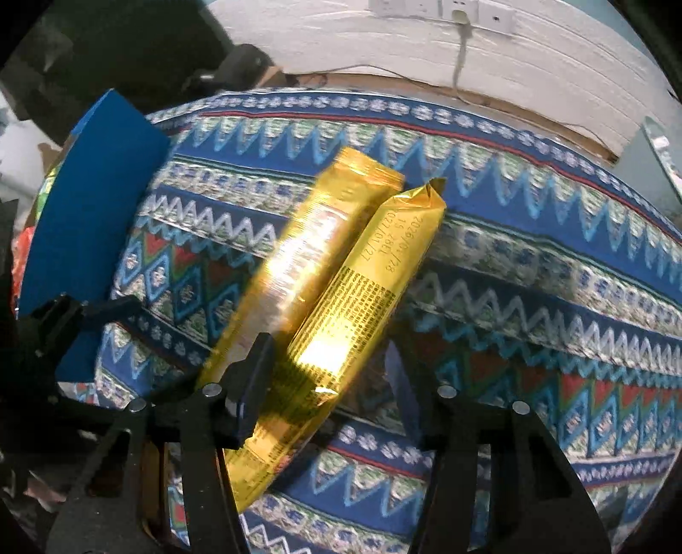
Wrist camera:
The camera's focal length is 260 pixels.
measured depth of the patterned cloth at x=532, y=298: 11.5 centimetres
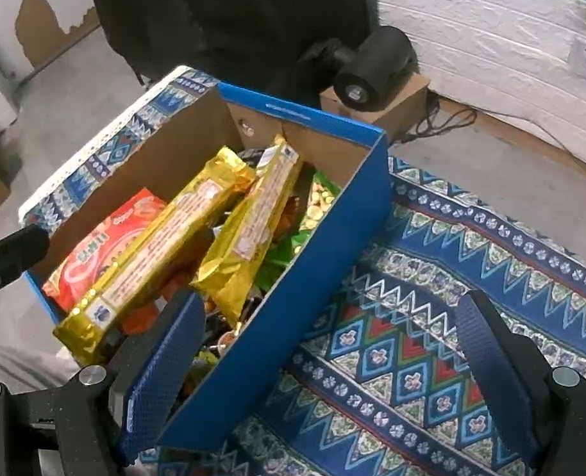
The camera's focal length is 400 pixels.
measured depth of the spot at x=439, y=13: 75.0 centimetres
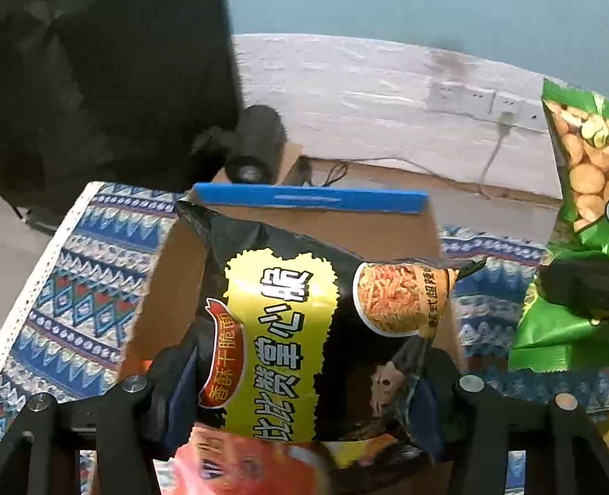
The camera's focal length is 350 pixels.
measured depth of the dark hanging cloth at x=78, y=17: 31.7 centimetres
